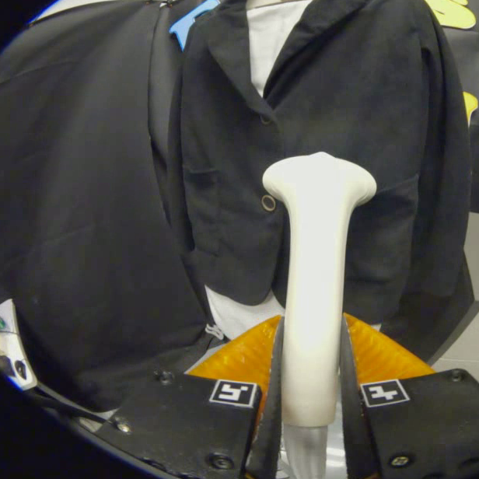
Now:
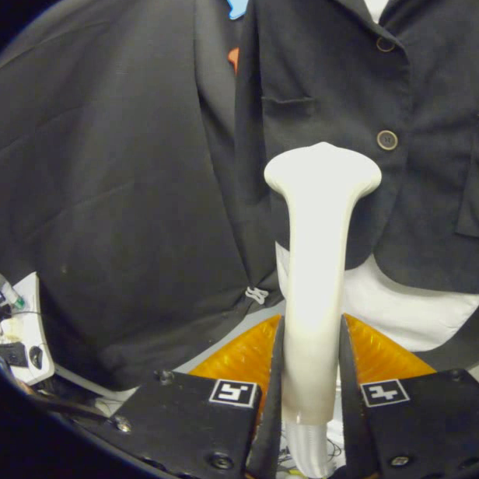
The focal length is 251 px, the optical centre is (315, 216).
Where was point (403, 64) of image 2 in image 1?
[277, 136]
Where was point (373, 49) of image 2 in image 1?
[258, 122]
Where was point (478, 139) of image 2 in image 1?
hidden
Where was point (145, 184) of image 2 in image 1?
[106, 226]
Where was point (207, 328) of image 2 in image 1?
[172, 361]
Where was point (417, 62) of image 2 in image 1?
[287, 133]
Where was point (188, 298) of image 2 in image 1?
[151, 332]
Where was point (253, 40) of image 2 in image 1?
[178, 109]
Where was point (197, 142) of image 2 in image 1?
[151, 187]
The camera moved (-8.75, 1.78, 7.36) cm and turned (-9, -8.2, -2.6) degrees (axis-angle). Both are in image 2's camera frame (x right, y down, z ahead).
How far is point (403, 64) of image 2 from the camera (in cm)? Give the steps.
Match in image 1: (277, 136)
Lens distortion: too large to triangulate
Depth ≈ 19.0 cm
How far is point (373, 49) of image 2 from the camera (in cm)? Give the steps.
Match in image 1: (258, 122)
Lens distortion: too large to triangulate
Depth ≈ 19.6 cm
